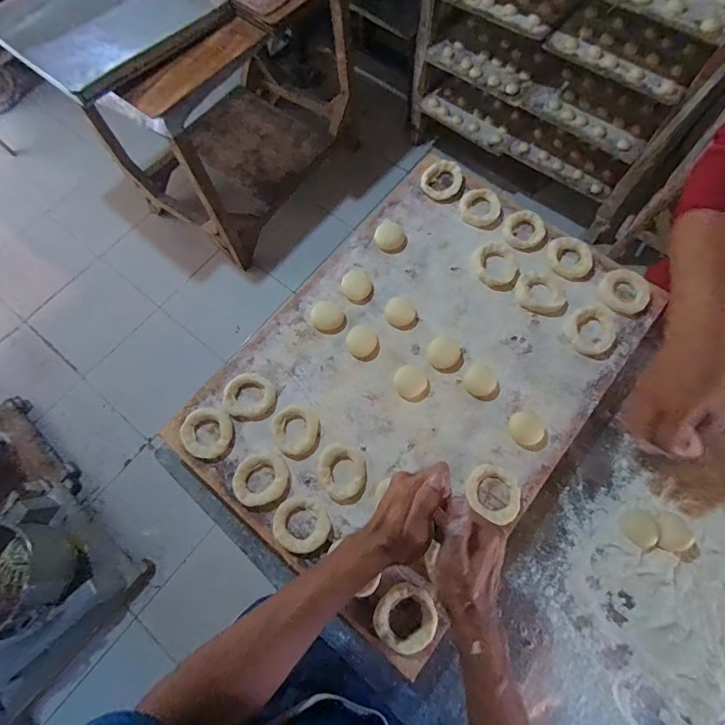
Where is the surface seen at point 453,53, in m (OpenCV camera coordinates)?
(0.355, -1.207, 1.576)

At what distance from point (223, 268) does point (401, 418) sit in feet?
4.654

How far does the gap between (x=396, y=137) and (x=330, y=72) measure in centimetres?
73.4

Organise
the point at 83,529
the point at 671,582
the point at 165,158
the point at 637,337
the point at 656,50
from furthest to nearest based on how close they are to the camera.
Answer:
1. the point at 165,158
2. the point at 83,529
3. the point at 656,50
4. the point at 637,337
5. the point at 671,582

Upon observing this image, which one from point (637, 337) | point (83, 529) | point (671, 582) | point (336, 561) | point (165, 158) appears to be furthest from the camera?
point (165, 158)

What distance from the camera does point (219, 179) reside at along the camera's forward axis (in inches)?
67.89

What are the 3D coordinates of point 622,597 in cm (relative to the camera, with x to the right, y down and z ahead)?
(31.8, 28.8, 49.5)

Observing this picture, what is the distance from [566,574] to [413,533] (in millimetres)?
266

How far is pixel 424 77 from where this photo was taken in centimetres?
165.7

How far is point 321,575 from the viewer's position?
1.275ft

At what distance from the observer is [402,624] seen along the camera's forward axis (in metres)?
0.454

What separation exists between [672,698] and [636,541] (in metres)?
0.165

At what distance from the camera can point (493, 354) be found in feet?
1.851

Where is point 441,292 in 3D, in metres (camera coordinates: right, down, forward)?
(0.117, -0.103, 0.595)

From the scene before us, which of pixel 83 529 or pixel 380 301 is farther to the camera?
pixel 83 529

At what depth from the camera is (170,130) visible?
44.09 inches

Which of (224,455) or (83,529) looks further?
(83,529)

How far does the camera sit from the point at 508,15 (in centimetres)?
132.3

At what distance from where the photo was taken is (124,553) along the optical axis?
4.550 ft

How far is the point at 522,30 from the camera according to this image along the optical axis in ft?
4.363

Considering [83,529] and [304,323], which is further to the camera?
[83,529]

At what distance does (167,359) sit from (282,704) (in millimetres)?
1510

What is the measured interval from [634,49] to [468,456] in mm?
1463
